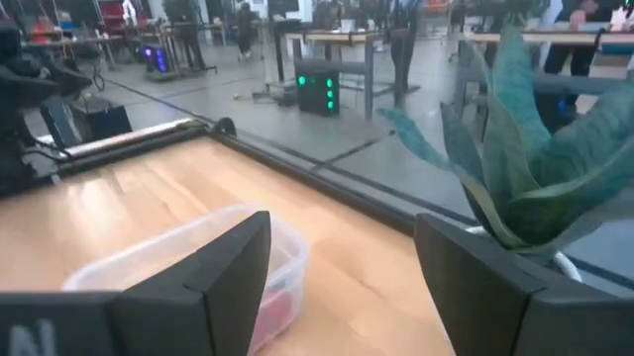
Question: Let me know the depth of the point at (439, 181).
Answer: It's roughly 2.25 metres from the lens.

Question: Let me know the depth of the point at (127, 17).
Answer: It's roughly 4.96 metres from the lens.

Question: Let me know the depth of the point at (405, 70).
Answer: It's roughly 3.70 metres from the lens.

